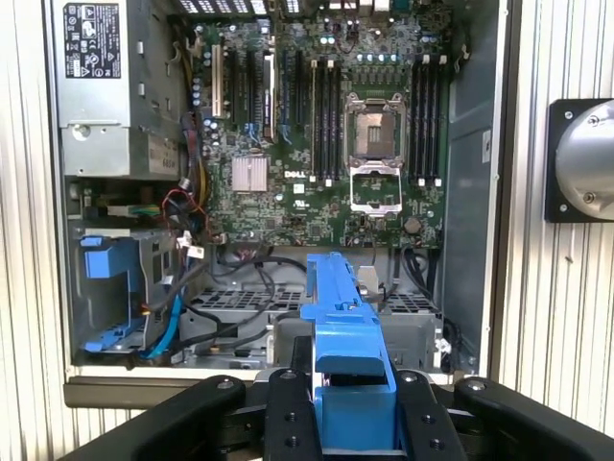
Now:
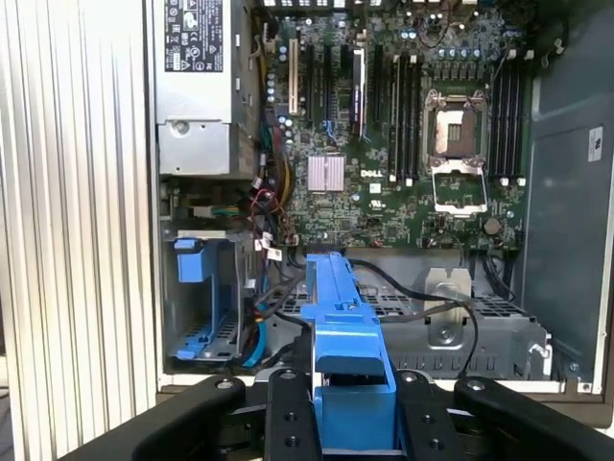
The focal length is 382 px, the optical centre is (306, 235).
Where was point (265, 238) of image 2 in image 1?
[186, 237]
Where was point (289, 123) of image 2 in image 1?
[214, 126]
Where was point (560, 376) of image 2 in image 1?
[454, 368]
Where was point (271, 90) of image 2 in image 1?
[196, 94]
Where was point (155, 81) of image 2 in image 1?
[57, 86]
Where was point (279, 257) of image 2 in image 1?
[201, 255]
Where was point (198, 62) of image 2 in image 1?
[97, 69]
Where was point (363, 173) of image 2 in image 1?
[286, 174]
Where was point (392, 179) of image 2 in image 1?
[312, 179]
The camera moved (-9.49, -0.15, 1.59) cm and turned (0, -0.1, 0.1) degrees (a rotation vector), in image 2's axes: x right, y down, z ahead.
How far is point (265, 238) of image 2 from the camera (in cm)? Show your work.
Same point in image 1: (186, 237)
Lens distortion: small
With the camera's turn undone = (186, 237) rotated by (0, 0.1, -0.1) degrees = (187, 237)
Parallax in x = 187 - 265 = -78 px
Pixels from centre = 187 - 306 = -119 px
Depth = (focal length · move right - pixels from centre · move ahead) / parallax = (382 · (-9.49) - (-119) · 1.59) / (-78) = (-3625.18 - (-189.21)) / (-78) = -3435.97 / (-78) = 44.1 cm
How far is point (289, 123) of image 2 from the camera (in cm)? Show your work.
Same point in image 1: (214, 126)
Lens distortion: small
With the camera's turn undone = (214, 126) rotated by (0, 0.1, -0.1) degrees = (215, 126)
Parallax in x = 215 - 289 = -74 px
Pixels from centre = 215 - 306 = -91 px
Depth = (focal length · move right - pixels from centre · move ahead) / parallax = (382 · (-9.49) - (-91) · 1.59) / (-74) = (-3625.18 - (-144.69)) / (-74) = -3480.49 / (-74) = 47.0 cm
